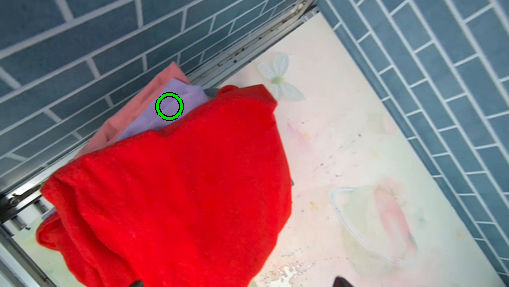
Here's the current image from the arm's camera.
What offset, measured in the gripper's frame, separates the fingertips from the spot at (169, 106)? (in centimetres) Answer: 8.4 cm to the left, 2.4 cm up, 18.1 cm forward
